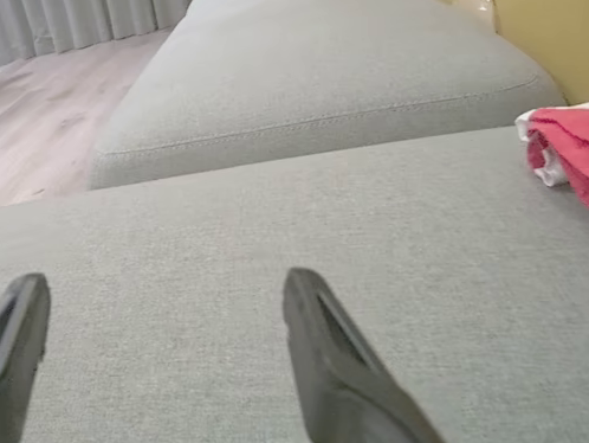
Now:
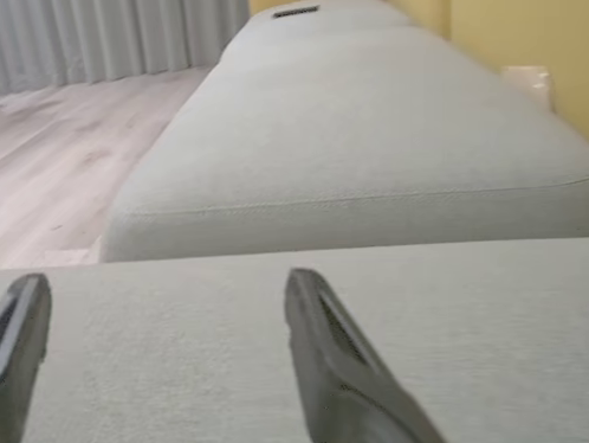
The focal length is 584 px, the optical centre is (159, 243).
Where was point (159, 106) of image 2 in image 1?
[129, 70]
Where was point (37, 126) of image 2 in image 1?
[9, 98]
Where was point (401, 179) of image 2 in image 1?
[356, 98]
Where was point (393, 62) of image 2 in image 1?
out of view
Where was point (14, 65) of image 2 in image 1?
out of view
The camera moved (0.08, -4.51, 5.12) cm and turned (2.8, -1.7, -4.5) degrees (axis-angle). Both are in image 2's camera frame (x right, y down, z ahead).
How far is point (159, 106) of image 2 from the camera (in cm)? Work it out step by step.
In image 1: (129, 70)
Lens distortion: small
With the camera's turn undone = (129, 70) rotated by (-2.8, 1.7, 4.5) degrees = (159, 100)
Disparity in y = 100 - 106 = -6 px, too small to triangulate
Depth by eye ≈ 286.8 cm
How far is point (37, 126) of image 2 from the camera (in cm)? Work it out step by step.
In image 1: (9, 98)
Lens distortion: small
With the camera's turn undone = (9, 98) rotated by (-2.8, 1.7, 4.5) degrees = (39, 118)
Disparity in y = 118 - 126 = -8 px, too small to triangulate
Depth by eye ≈ 295.4 cm
